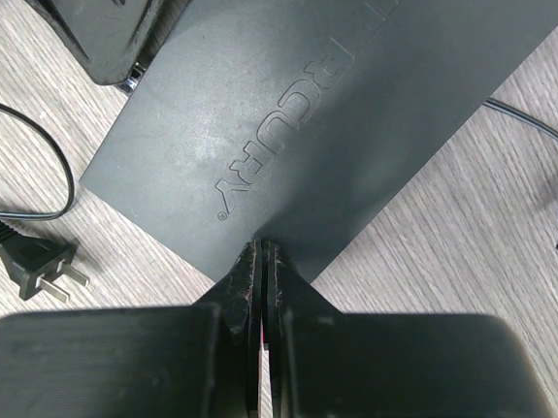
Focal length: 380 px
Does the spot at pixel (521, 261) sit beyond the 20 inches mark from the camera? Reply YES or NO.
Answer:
NO
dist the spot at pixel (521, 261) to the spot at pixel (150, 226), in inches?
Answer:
I get 6.5 inches.
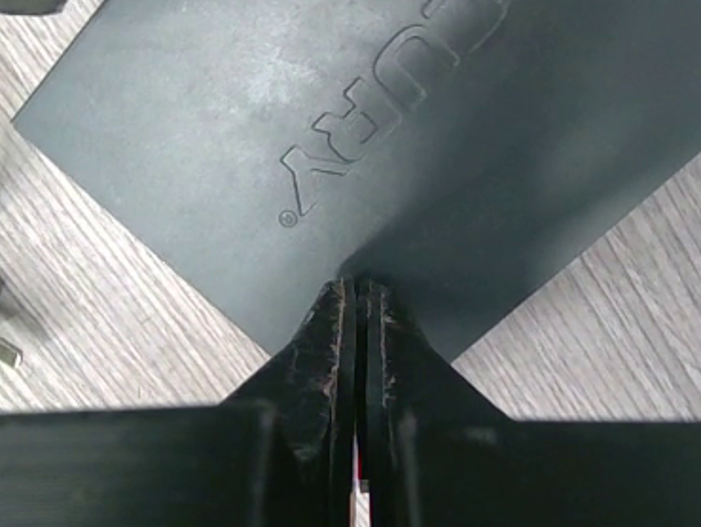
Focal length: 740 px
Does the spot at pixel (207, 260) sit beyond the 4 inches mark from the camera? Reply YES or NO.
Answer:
YES
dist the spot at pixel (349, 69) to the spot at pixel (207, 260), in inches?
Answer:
I get 1.9 inches.
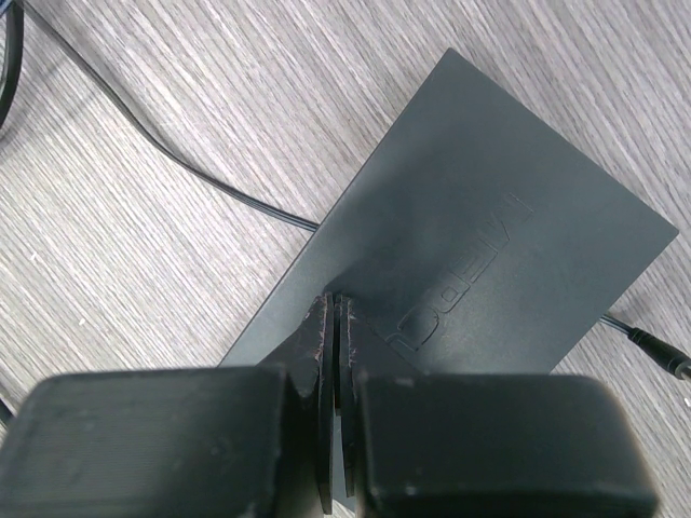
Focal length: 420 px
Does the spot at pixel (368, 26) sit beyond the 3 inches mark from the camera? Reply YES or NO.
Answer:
YES
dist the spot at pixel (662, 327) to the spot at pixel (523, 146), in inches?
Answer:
I get 4.2 inches.
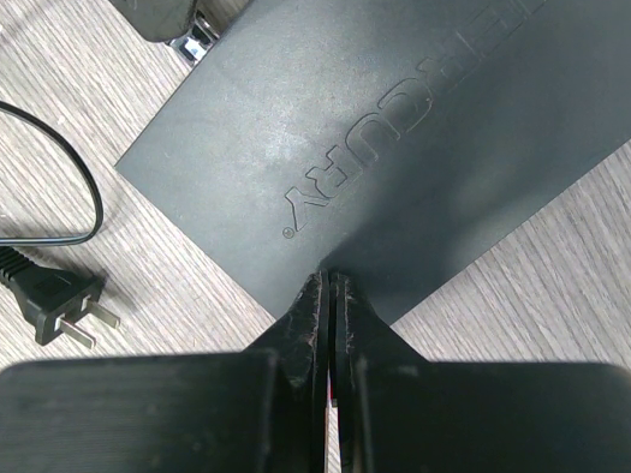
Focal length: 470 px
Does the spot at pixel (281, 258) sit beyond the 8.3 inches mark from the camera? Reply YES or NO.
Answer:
NO
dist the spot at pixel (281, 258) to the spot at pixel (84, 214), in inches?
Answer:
I get 3.4 inches.
